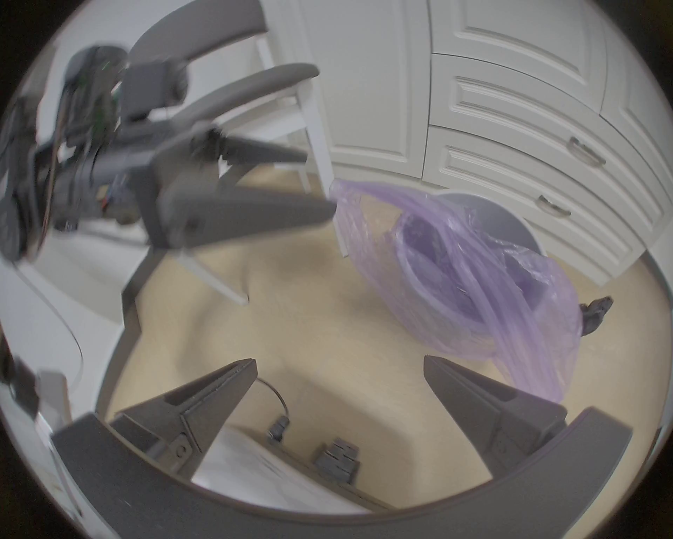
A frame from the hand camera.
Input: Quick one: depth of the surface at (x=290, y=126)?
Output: Approximately 22.0 centimetres.
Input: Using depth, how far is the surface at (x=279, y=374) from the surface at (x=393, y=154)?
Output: I get 70.2 centimetres.
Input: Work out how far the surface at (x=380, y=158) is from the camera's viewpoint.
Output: Looks like 53.6 centimetres.
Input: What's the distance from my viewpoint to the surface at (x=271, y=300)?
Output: It's 49.6 centimetres away.
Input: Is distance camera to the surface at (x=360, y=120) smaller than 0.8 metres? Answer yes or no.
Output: Yes.
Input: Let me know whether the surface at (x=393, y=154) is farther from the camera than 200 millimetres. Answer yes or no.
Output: Yes.
